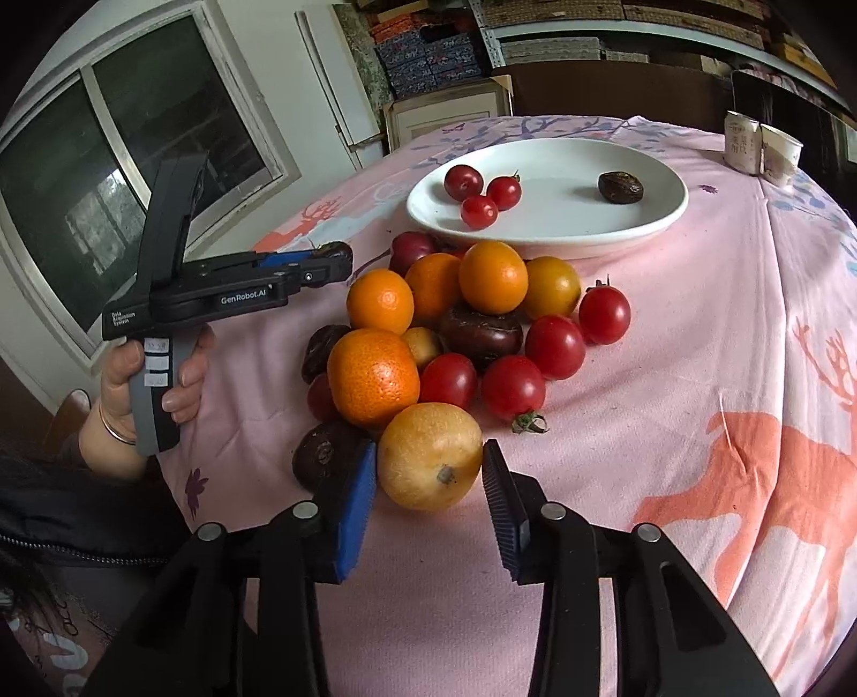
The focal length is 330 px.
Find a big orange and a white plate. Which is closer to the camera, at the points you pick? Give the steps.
Big orange: at (373, 376), depth ≈ 13.0 cm
White plate: at (561, 216), depth ≈ 24.2 cm
Compare the depths: 13.0 < 24.2
Closer to the camera: big orange
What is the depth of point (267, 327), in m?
0.273
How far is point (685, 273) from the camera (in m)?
0.171
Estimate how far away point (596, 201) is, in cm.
24.2
